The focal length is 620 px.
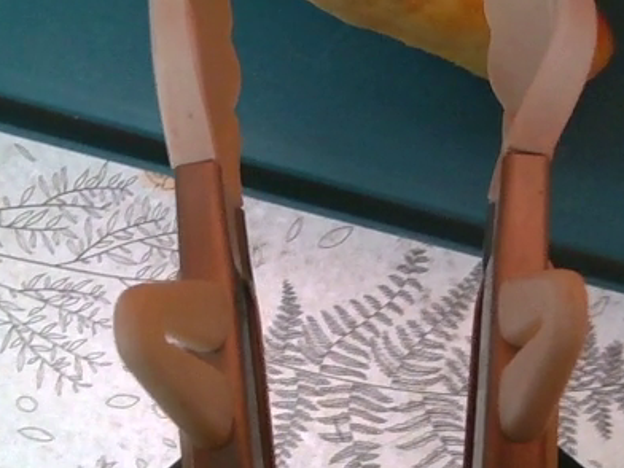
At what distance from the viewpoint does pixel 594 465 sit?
21.3 centimetres

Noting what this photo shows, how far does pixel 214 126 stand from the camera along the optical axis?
3.60 inches

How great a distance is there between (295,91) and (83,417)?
0.129 m

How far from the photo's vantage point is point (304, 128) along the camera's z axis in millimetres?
192

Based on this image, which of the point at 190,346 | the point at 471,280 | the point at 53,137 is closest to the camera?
the point at 190,346

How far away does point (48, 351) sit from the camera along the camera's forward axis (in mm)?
208

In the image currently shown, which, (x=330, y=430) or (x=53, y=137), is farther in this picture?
(x=330, y=430)

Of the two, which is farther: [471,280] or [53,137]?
[471,280]

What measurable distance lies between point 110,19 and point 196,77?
113mm

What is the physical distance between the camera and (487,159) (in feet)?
0.634

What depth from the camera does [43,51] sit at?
0.623ft

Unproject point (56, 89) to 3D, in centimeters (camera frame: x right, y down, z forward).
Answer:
(-7.5, -4.2, 19.2)

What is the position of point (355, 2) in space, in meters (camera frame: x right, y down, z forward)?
(0.009, -0.049, 0.133)

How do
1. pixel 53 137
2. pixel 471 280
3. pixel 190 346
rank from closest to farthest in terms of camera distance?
1. pixel 190 346
2. pixel 53 137
3. pixel 471 280

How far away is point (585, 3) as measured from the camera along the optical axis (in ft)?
0.277

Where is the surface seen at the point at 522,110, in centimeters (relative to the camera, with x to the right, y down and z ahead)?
(2.9, -1.7, 8.3)

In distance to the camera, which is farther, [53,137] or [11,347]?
[11,347]

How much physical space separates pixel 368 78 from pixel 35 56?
3.86 inches

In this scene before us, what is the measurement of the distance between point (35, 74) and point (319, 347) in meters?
0.120

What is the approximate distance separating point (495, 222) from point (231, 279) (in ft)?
0.118

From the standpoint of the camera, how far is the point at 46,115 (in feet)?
0.629

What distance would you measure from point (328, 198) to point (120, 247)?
6.9cm

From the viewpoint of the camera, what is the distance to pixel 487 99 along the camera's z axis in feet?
0.625
